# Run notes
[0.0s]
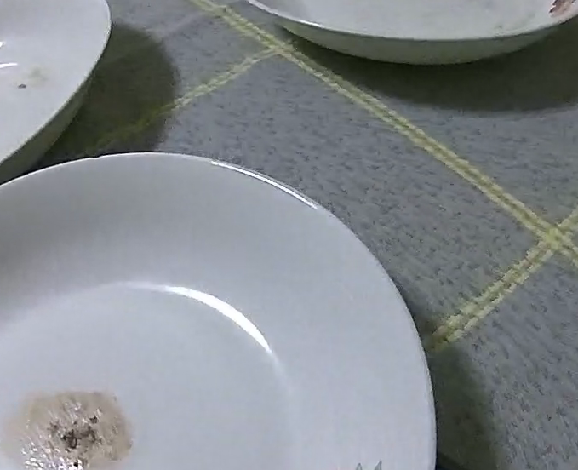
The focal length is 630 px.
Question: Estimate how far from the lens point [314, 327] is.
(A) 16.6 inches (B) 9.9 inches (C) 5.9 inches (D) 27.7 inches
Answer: C

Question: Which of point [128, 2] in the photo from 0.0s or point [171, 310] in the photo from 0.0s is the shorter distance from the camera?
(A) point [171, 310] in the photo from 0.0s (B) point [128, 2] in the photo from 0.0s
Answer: A

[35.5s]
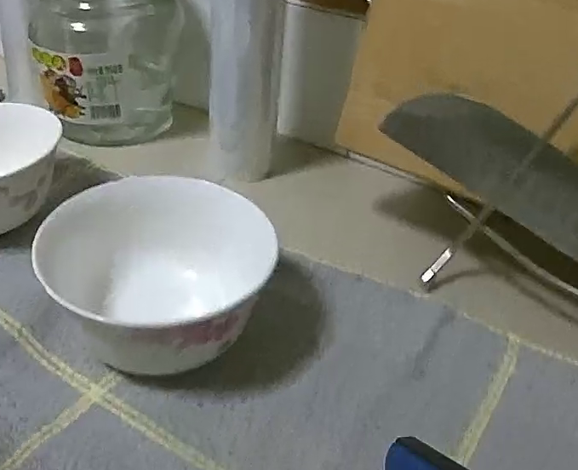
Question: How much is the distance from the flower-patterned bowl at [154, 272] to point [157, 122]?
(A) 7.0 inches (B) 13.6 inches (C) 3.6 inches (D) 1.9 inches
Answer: A

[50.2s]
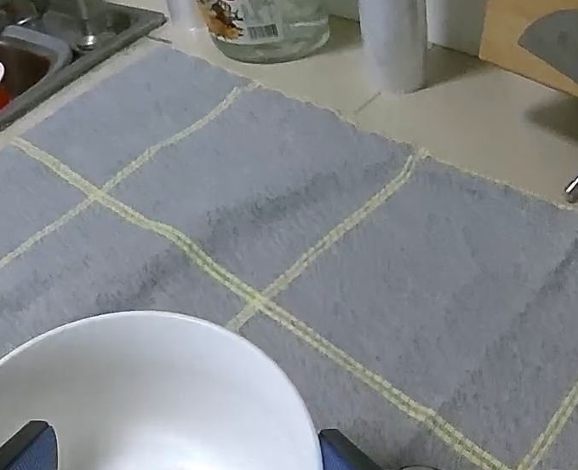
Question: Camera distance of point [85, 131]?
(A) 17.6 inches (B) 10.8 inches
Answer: A

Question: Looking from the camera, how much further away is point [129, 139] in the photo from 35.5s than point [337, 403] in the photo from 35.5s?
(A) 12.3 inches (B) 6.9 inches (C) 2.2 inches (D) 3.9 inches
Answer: B

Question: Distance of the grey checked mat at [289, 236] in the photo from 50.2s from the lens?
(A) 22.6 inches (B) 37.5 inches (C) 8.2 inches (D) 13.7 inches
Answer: D

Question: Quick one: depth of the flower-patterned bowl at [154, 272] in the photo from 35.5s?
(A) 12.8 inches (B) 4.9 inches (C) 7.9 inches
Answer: A

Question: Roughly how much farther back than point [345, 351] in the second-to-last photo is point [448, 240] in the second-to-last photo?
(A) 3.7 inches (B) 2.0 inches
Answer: A

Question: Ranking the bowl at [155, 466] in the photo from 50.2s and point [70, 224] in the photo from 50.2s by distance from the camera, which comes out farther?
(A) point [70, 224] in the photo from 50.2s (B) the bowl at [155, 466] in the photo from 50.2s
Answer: A

